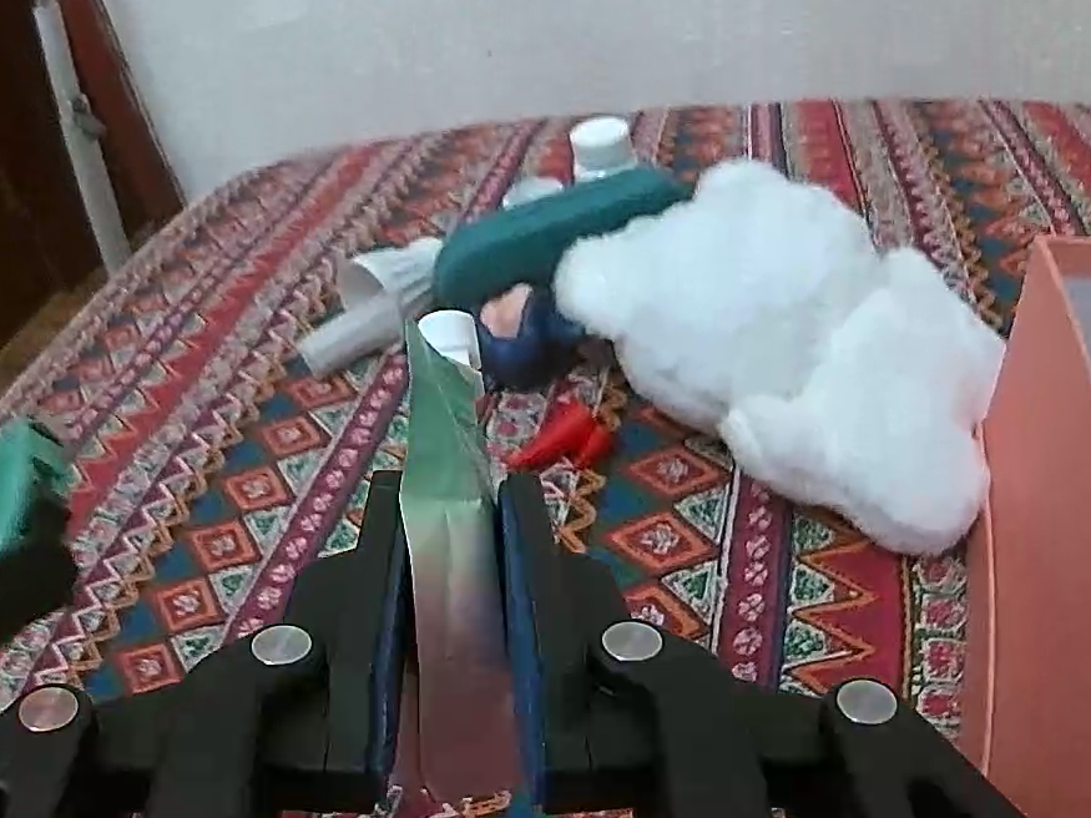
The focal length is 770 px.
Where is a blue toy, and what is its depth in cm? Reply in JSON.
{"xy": [524, 337], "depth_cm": 41.0}
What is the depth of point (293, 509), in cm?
39.0
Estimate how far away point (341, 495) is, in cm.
38.9
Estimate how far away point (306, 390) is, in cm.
47.3
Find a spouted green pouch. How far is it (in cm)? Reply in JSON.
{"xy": [446, 528], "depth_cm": 10.1}
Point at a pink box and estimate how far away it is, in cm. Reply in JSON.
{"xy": [1060, 516], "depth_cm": 16.2}
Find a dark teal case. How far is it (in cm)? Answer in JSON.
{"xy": [550, 228], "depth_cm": 44.7}
